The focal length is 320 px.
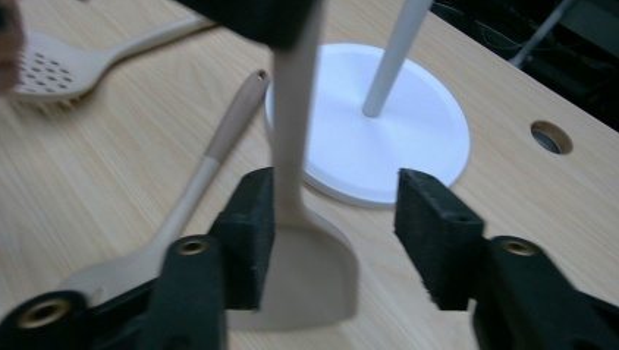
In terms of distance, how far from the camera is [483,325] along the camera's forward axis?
71 mm

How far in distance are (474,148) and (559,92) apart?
1.586 metres

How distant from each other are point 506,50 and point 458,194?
5.611 feet

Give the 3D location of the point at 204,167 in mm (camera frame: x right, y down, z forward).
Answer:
(-85, -6, 258)

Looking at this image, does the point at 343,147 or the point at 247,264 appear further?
the point at 343,147

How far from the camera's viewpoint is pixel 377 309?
0.231 metres

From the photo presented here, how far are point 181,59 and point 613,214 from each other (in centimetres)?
46.6

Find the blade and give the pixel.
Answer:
(307, 268)

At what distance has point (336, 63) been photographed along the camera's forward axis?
0.351 m

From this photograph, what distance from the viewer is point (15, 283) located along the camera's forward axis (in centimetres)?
20.4

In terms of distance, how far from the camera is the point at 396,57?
26.1cm

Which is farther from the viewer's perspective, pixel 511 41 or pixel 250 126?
pixel 511 41

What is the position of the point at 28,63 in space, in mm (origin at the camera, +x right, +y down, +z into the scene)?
(-246, -98, 277)

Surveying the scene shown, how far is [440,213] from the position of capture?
76mm

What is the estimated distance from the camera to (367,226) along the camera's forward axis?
265mm

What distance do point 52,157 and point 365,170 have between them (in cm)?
25.7

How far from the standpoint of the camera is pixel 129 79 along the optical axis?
1.009ft

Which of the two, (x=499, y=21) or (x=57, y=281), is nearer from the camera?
(x=57, y=281)
